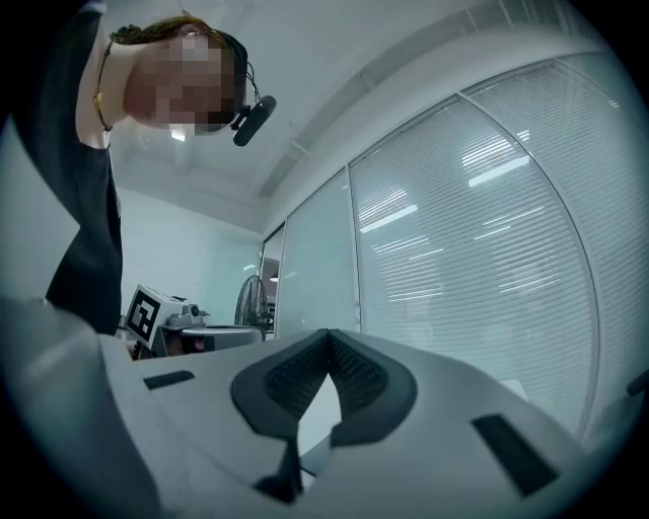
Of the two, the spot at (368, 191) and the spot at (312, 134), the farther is the spot at (312, 134).
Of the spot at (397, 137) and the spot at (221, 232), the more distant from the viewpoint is the spot at (221, 232).
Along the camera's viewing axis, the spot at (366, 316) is 0.77 meters out.
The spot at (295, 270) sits 1.44 meters from the camera.
